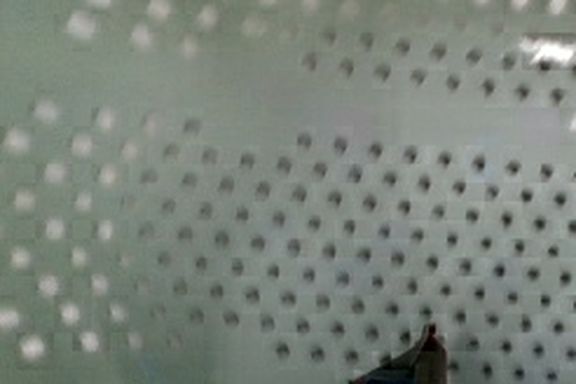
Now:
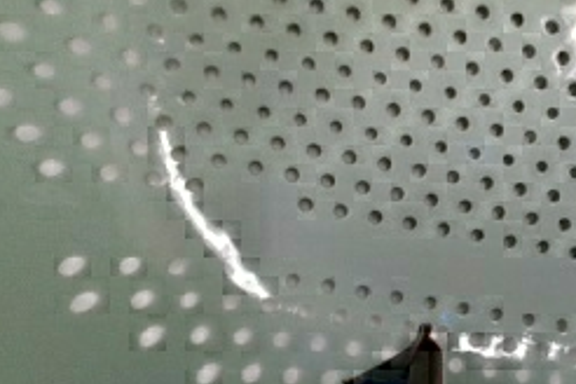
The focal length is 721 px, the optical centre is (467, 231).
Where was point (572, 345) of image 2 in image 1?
out of view
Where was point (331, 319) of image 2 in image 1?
out of view
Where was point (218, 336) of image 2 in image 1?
out of view
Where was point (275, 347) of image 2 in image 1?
out of view
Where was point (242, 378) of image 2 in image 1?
out of view
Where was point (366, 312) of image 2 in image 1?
out of view
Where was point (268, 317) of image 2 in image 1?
out of view
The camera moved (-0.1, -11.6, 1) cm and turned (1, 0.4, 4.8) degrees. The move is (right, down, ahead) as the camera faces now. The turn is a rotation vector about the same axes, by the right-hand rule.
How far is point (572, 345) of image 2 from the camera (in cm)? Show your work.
In image 1: out of view, so can't triangulate
Estimated depth ≈ 18.4 cm
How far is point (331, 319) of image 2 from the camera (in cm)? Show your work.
In image 1: out of view, so can't triangulate
Estimated depth ≈ 18.3 cm
